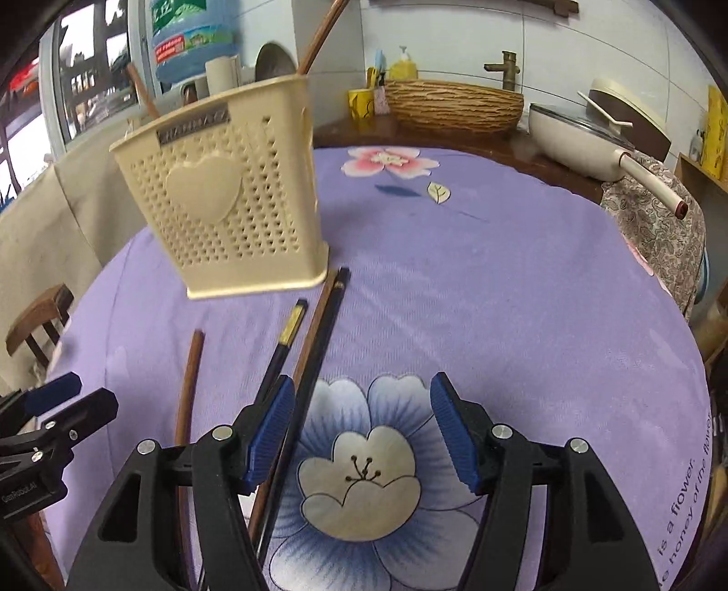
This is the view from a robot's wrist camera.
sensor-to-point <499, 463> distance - 6.5 cm
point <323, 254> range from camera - 22.9 cm
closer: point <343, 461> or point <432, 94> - point <343, 461>
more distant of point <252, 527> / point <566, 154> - point <566, 154>
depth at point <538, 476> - 6.1 cm
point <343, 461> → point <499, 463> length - 8.8 cm
